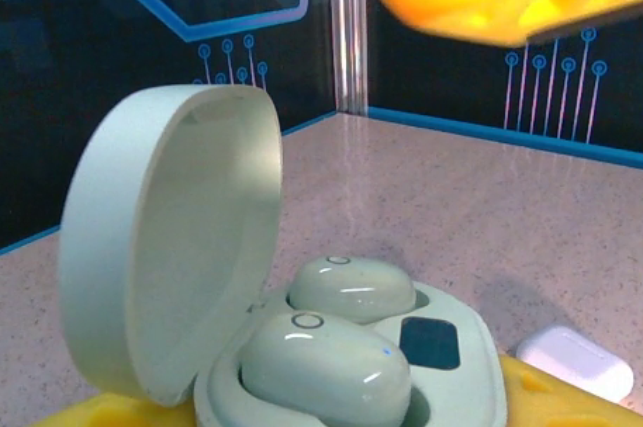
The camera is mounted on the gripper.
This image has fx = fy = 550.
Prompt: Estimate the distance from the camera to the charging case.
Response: roughly 7.5 centimetres

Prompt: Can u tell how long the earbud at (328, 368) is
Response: roughly 2.1 centimetres

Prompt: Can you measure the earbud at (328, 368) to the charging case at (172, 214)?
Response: roughly 3.1 centimetres

